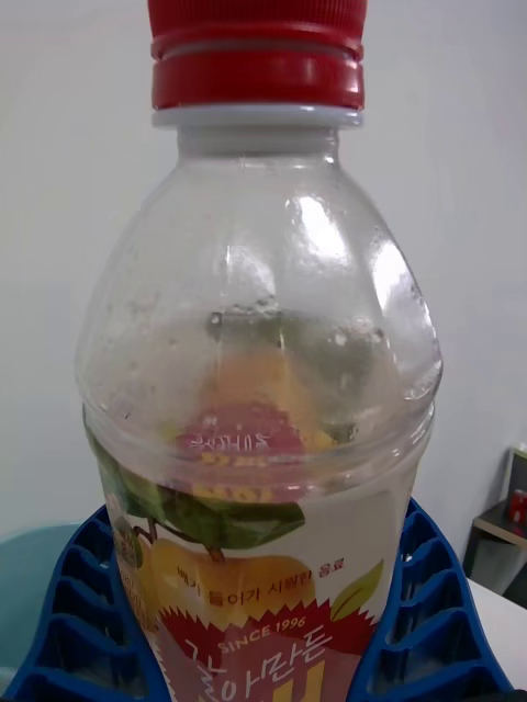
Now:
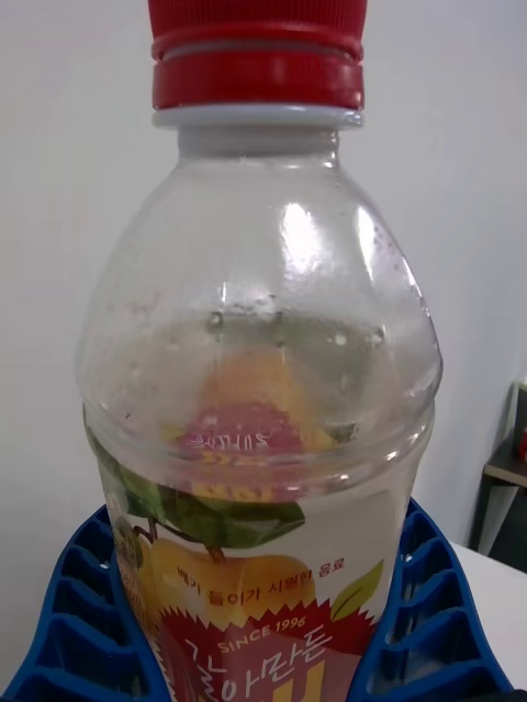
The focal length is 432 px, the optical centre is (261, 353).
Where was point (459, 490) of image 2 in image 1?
[444, 531]
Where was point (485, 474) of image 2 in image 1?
[475, 526]
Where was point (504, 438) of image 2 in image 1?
[499, 500]
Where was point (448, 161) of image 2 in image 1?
[431, 257]
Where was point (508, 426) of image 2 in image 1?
[504, 490]
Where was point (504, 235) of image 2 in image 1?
[488, 314]
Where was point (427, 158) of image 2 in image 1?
[413, 254]
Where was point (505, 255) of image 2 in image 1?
[490, 330]
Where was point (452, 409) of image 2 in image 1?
[436, 448]
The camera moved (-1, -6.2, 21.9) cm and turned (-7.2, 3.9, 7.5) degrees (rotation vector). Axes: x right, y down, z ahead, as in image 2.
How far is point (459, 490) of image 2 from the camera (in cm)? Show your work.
In image 1: (444, 531)
Lens distortion: small
Corrected for the turn = (444, 531) rotated by (7.2, -3.9, -7.5) degrees = (421, 445)
Shift in y = 445 - 490 = -45 px
Pixels from centre = 445 - 353 = 92 px
Depth = (focal length × move down - pixels from centre × move ahead) / shift = (432 × (-6.2) - 92 × 21.9) / (-45) = (-2678.4 - 2014.8) / (-45) = -4693.2 / (-45) = 104.3 cm
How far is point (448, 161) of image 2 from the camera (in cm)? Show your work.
In image 1: (431, 257)
Lens distortion: small
Corrected for the turn = (431, 257) rotated by (7.2, -3.9, -7.5) degrees = (386, 181)
Shift in x = 386 - 448 = -62 px
Pixels from centre = 386 - 261 = 125 px
Depth = (focal length × move right - pixels from centre × move ahead) / shift = (432 × (-1) - 125 × 21.9) / (-62) = (-432 - 2737.5) / (-62) = -3169.5 / (-62) = 51.1 cm
